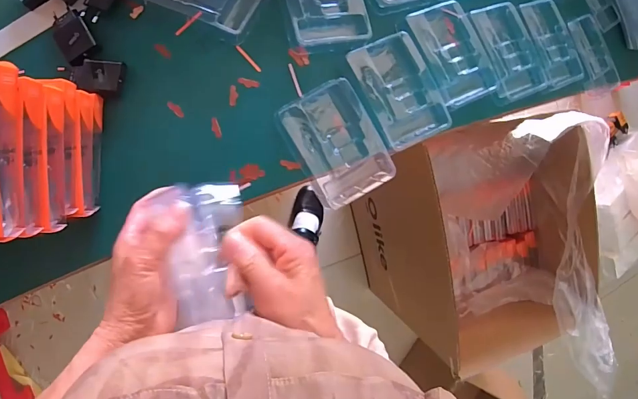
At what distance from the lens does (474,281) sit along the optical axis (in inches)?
36.80

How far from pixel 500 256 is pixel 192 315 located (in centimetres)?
80.4

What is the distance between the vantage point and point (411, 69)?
46.5 cm

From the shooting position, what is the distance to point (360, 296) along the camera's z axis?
135.3cm

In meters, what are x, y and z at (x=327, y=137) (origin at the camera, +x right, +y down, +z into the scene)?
(0.011, -0.069, 0.457)

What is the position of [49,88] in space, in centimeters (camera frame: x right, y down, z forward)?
(-22.3, -10.7, 28.9)

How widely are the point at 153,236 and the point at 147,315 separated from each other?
2.44 inches

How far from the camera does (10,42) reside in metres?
0.376

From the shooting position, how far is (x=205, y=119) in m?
0.441

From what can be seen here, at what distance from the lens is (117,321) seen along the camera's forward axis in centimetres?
27.7

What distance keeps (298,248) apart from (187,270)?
101 mm

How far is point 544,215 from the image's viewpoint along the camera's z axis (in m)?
0.891

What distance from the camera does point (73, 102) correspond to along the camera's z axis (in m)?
0.338

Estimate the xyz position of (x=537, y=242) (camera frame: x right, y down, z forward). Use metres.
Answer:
(0.575, 0.082, 0.954)

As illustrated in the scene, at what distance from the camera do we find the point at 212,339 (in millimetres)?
211
